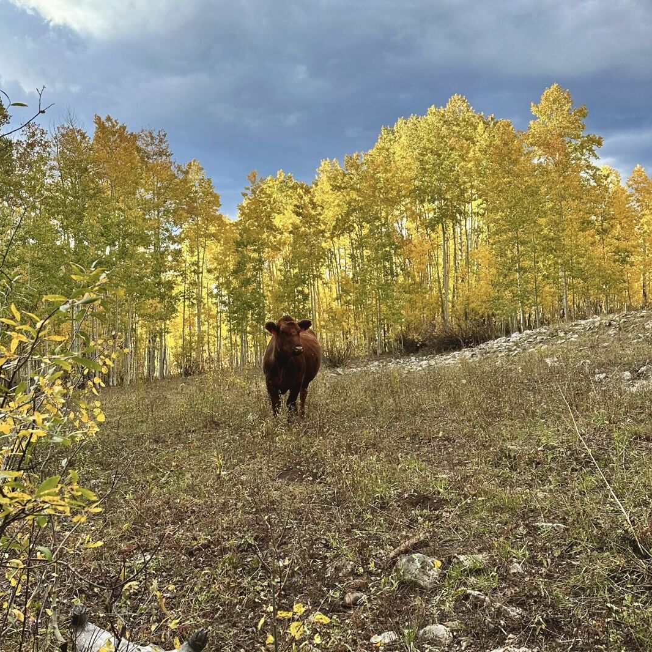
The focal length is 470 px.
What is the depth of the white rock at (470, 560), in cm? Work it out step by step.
Edges: (453, 561), (486, 560)
Physical span ≈ 17.8 cm
Span in pixels = sqrt((486 - 453)^2 + (561 - 560)^2) = 33 px
Distance from the camera = focal length * physical span / span in pixels = 470 * 17.8 / 33 = 253.5 cm
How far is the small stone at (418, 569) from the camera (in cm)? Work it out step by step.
Edges: (397, 561), (439, 577)
Physical span ≈ 24.6 cm
Span in pixels = sqrt((439 - 397)^2 + (577 - 561)^2) = 45 px
Distance from the camera = focal length * physical span / span in pixels = 470 * 24.6 / 45 = 256.9 cm
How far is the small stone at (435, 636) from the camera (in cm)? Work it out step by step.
Edges: (418, 632), (452, 639)
Physical span ≈ 15.3 cm
Span in pixels = sqrt((452 - 418)^2 + (639 - 632)^2) = 35 px
Distance from the camera = focal length * physical span / span in pixels = 470 * 15.3 / 35 = 205.5 cm
